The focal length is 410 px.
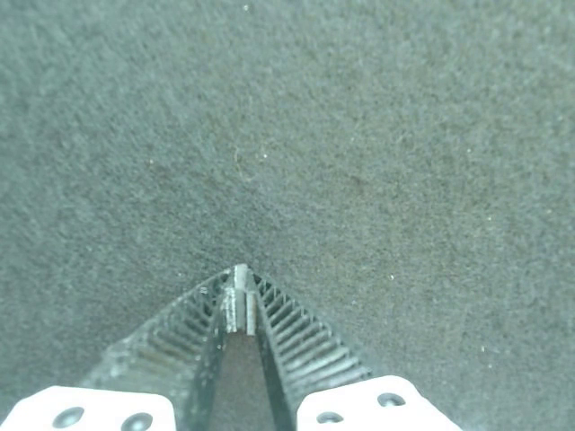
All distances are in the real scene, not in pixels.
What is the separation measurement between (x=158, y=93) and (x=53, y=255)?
0.057 meters

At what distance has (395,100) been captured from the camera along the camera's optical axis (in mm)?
116

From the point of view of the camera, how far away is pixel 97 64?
11.6 cm

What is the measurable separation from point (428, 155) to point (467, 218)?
0.072ft

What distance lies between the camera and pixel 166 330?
0.092 metres

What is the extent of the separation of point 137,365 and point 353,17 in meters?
0.103

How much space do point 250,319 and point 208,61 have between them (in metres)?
0.073

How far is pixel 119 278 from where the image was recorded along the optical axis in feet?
0.401

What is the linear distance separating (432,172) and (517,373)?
66 mm

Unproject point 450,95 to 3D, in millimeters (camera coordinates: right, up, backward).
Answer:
(49, 32, -116)

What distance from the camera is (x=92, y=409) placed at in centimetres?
6.8

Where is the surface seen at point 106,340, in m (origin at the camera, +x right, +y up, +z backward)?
(-0.052, -0.040, -0.125)

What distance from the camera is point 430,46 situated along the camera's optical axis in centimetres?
11.4

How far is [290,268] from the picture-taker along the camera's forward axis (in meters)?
0.122

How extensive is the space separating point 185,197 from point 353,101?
5.6cm

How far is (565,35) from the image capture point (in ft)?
0.374

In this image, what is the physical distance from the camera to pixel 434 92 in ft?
0.379

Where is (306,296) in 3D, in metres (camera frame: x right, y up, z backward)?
(0.009, -0.026, -0.123)
